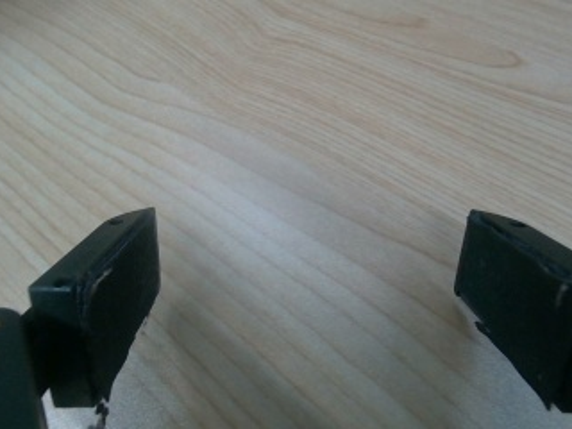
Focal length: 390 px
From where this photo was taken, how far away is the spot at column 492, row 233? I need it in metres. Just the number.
0.080

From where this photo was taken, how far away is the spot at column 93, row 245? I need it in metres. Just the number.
0.069

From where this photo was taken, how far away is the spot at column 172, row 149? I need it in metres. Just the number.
0.136

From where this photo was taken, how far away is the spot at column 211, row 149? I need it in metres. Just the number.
0.135

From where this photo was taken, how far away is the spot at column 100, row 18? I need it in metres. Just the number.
0.177

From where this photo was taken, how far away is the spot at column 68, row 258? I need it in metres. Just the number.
0.065

